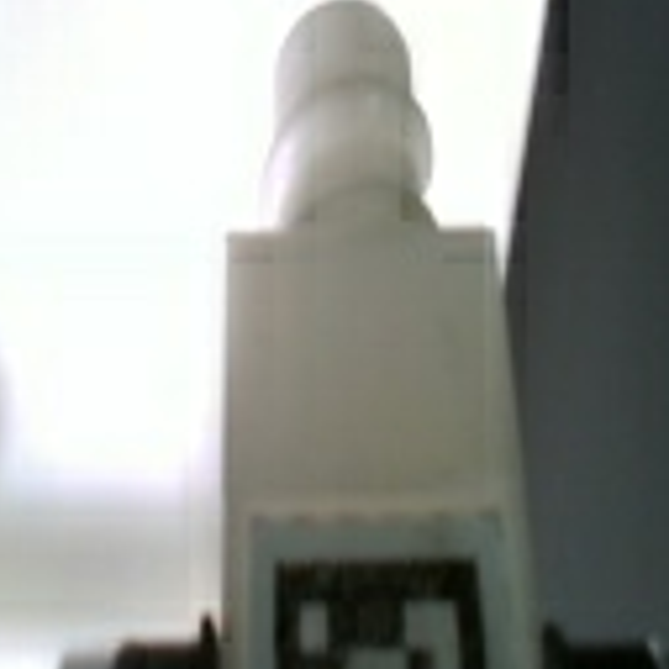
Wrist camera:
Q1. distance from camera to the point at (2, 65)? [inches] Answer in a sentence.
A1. The depth of the point at (2, 65) is 7.9 in.

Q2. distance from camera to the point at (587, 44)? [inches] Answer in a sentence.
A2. The depth of the point at (587, 44) is 8.6 in.

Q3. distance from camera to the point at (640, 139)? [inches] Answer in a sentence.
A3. The depth of the point at (640, 139) is 9.1 in.

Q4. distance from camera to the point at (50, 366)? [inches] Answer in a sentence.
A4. The depth of the point at (50, 366) is 9.0 in.

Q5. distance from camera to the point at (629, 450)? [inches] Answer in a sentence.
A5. The depth of the point at (629, 450) is 10.6 in.

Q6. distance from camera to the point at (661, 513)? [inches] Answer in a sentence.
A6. The depth of the point at (661, 513) is 11.0 in.

